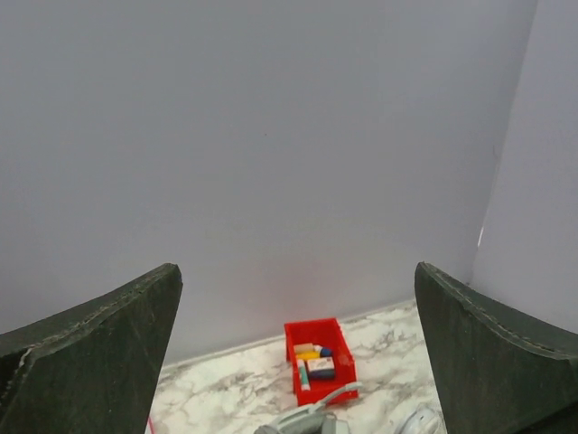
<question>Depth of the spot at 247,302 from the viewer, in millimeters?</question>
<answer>Roughly 877 mm from the viewpoint.</answer>
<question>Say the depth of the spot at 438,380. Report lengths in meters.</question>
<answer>It's about 0.117 m away.</answer>
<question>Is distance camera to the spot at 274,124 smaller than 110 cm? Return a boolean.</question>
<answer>True</answer>
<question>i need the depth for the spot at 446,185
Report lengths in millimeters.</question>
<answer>It's roughly 941 mm from the lens.</answer>
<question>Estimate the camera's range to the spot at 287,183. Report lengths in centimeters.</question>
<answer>It's roughly 78.8 cm from the lens.</answer>
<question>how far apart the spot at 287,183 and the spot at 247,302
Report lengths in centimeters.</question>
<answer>Approximately 28.5 cm.</answer>
